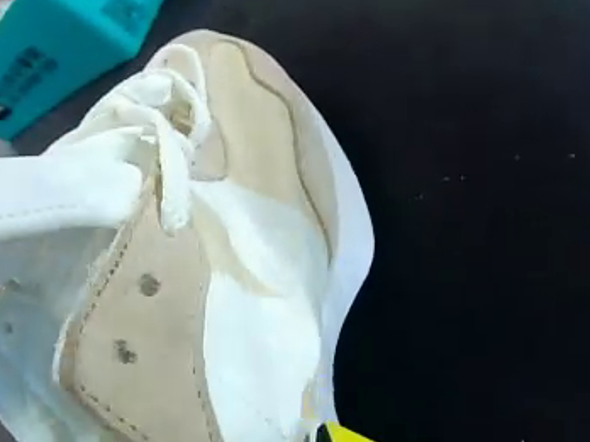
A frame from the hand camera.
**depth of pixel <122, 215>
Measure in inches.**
3.1 inches

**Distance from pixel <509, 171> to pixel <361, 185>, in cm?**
6.8 centimeters

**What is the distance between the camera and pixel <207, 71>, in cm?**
13.4 centimeters

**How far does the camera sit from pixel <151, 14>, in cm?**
31.3 centimeters

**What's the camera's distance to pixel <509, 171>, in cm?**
13.5 centimeters

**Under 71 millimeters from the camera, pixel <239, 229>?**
no

